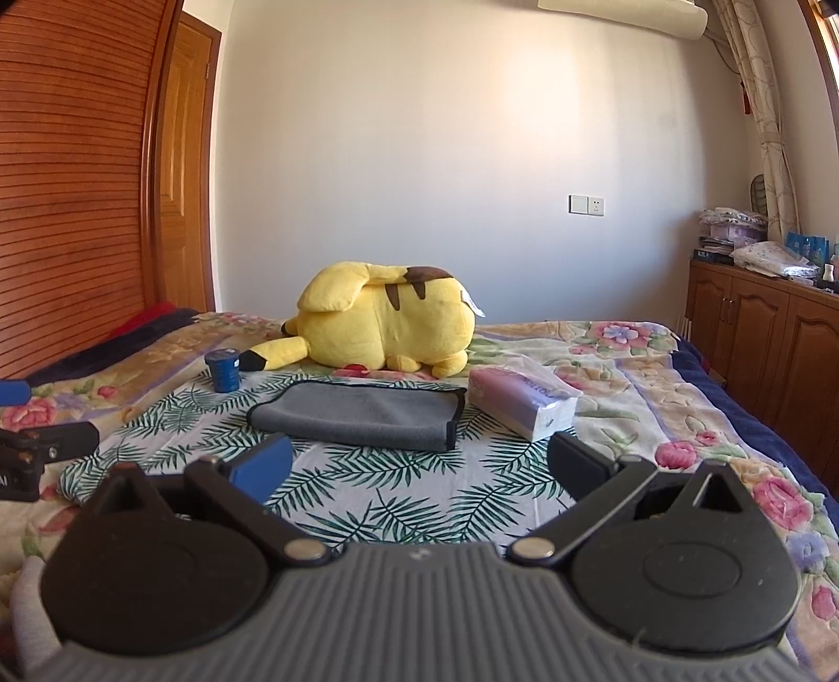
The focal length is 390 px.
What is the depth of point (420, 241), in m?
1.66
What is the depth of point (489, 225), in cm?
159.3
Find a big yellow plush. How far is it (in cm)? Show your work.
Pixel: (400, 318)
Edges: (356, 363), (360, 262)
Size in the image = √((360 − 356)² + (363 − 262)²) = 101 px
Real size ≈ 20.3 cm
Depth = focal length × real size ÷ size in the image = 390 × 20.3 ÷ 101 = 78.4 cm
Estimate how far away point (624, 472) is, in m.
0.08
